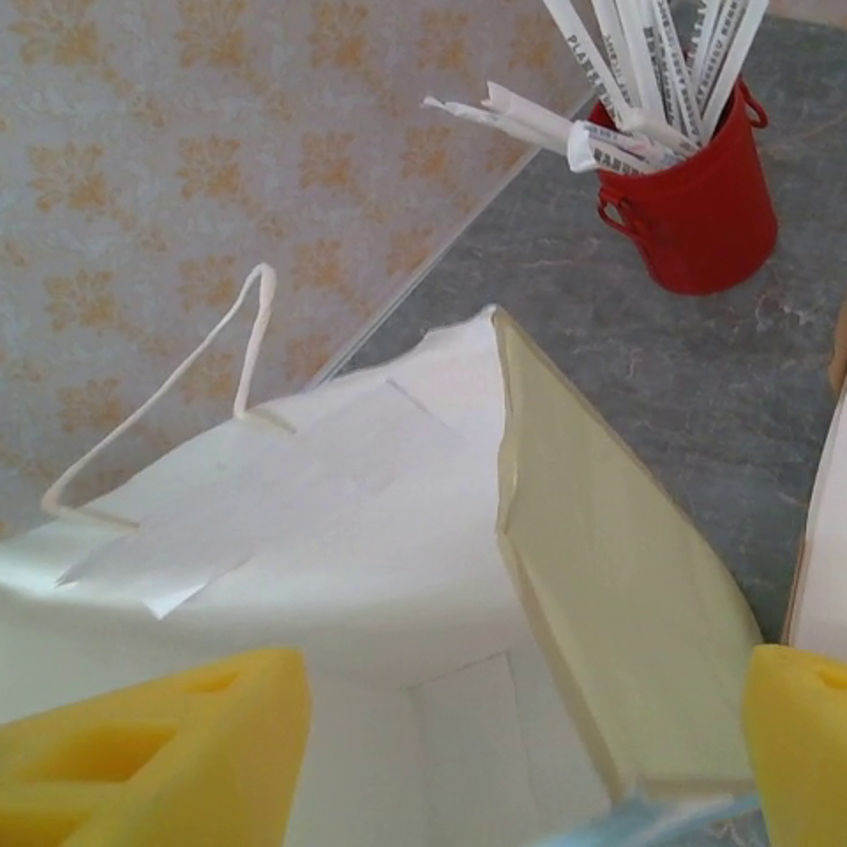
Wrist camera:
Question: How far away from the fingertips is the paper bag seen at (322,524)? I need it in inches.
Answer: 6.1 inches

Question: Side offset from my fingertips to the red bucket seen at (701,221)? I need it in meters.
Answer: 0.104 meters right

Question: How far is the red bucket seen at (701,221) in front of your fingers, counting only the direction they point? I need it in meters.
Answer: 0.344 meters

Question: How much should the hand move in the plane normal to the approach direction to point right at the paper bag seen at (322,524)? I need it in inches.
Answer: 2.7 inches left, then 2.4 inches down

